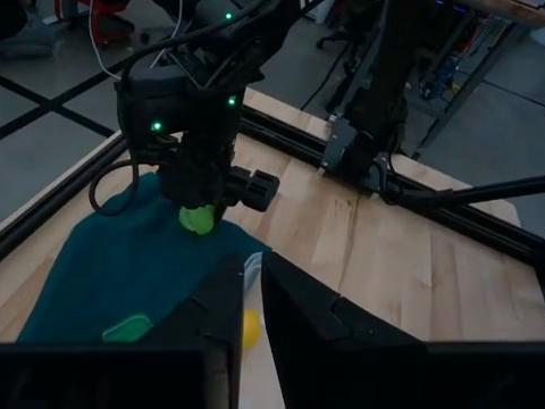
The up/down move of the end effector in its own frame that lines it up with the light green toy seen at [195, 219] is 0.131 metres down.
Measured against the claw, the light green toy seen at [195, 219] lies left.
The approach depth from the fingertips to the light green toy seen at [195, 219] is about 0.368 metres.
